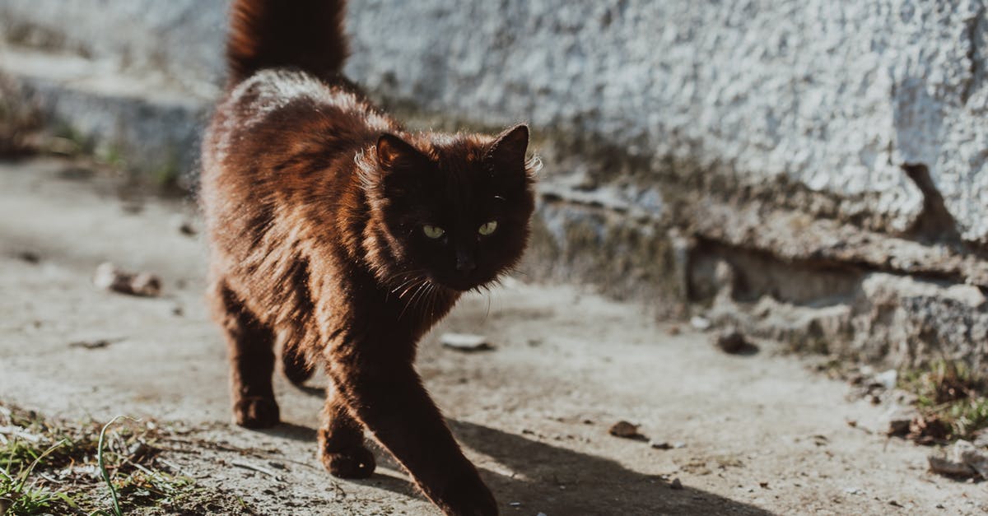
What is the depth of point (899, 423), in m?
3.119
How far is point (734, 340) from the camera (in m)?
3.842
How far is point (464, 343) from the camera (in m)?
3.877
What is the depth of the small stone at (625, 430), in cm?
311.5
